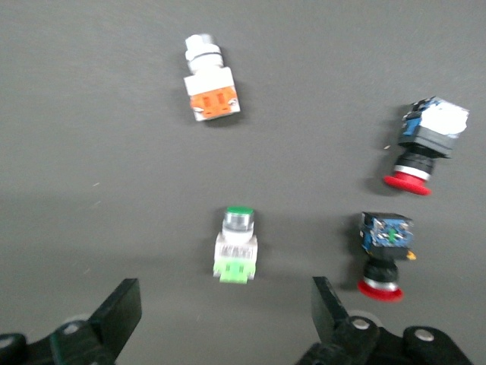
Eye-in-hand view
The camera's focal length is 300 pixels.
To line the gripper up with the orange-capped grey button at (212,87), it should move 2 cm left and 13 cm up.
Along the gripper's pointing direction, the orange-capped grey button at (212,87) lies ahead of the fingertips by 8 cm.
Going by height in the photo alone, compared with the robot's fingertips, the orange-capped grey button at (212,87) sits higher.
